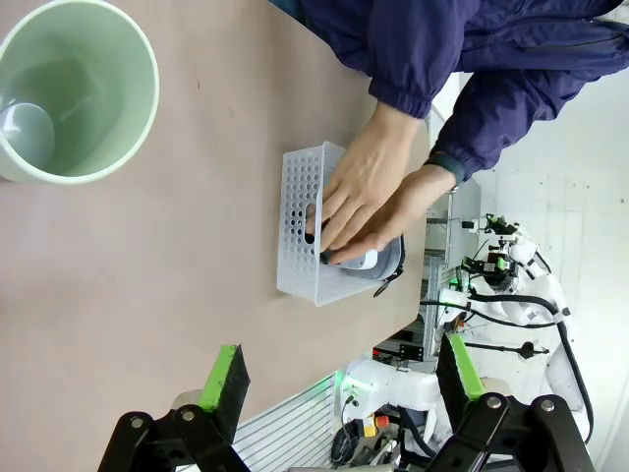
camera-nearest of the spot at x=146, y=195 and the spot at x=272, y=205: the spot at x=146, y=195
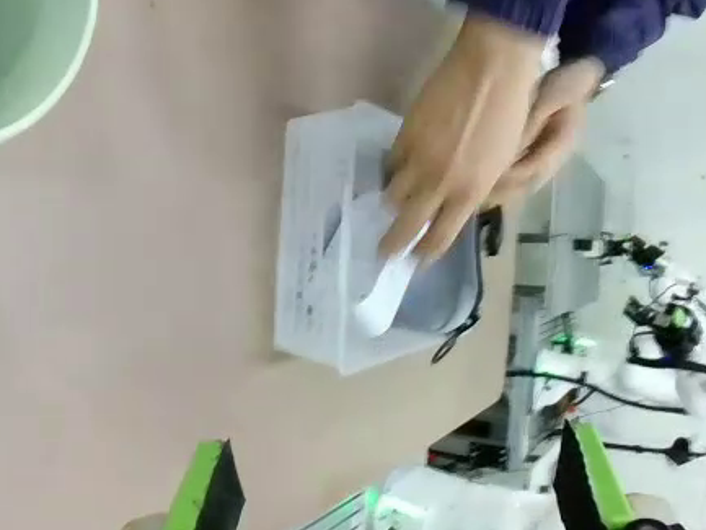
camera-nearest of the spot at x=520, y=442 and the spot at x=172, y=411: the spot at x=172, y=411
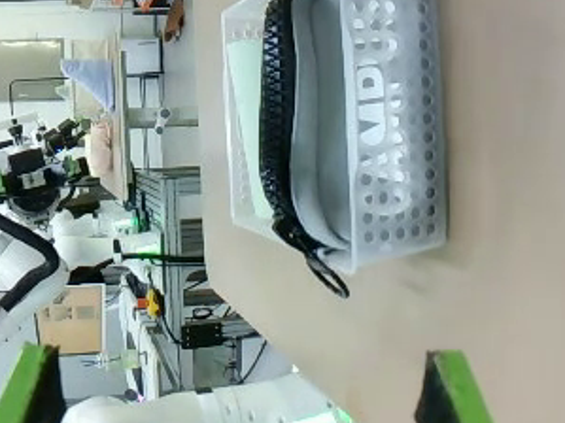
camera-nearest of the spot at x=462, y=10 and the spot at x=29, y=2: the spot at x=462, y=10
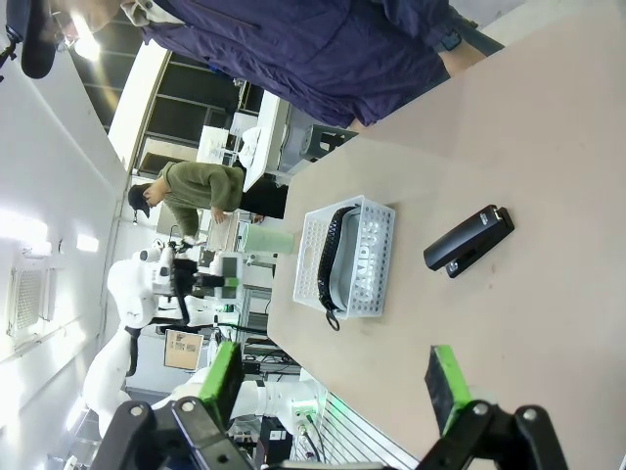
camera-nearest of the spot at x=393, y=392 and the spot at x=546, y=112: the spot at x=546, y=112
